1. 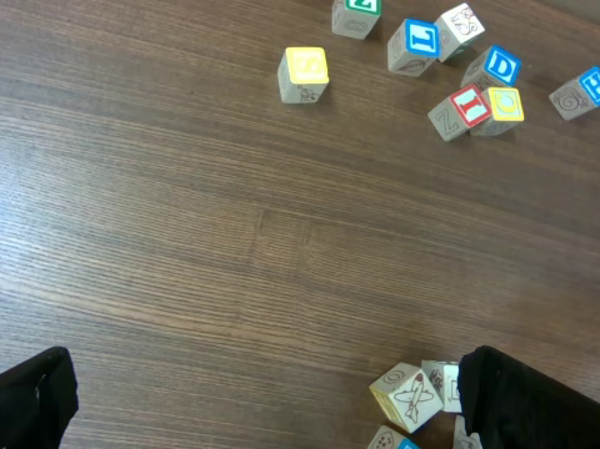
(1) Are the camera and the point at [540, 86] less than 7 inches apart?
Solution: No
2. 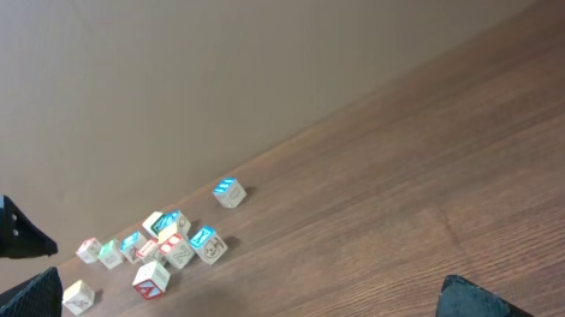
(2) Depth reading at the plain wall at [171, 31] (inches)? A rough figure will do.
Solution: The plain wall at [171, 31] appears at a camera distance of 22 inches.
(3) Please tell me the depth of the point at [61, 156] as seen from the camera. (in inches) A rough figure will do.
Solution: The point at [61, 156] sits 25 inches from the camera.
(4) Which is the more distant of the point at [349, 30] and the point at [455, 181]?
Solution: Ranking the point at [349, 30] and the point at [455, 181] by depth, the farther comes out as the point at [349, 30].
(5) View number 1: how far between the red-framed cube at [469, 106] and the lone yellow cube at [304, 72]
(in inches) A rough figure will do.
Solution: Straight-line distance, the red-framed cube at [469, 106] to the lone yellow cube at [304, 72]: 5 inches.
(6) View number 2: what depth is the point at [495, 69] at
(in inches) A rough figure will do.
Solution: The point at [495, 69] has a depth from the camera of 19 inches.
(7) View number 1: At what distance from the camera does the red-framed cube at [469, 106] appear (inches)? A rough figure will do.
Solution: The z-distance from the camera to the red-framed cube at [469, 106] is 13 inches.
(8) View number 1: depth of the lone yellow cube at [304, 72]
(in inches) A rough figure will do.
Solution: The distance between the camera and the lone yellow cube at [304, 72] comes out to 12 inches.
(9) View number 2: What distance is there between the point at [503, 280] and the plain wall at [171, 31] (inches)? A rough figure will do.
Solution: The segment joining the point at [503, 280] and the plain wall at [171, 31] has a length of 19 inches.
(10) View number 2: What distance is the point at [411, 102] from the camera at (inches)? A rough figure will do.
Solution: The z-distance from the camera to the point at [411, 102] is 21 inches.
